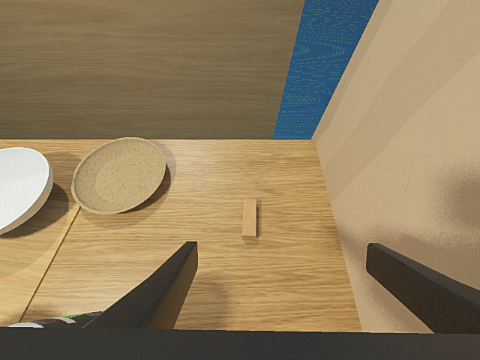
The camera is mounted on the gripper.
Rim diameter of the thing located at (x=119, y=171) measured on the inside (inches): 5.0
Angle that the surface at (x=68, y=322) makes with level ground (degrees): 90
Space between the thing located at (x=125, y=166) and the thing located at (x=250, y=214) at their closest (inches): 4.9
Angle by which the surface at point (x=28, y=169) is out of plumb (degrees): 52
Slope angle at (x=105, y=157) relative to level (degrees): 29
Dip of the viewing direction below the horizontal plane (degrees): 61
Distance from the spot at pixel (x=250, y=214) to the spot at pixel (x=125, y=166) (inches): 8.5
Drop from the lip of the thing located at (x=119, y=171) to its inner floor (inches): 0.6
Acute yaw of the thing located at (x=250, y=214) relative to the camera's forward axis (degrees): 1
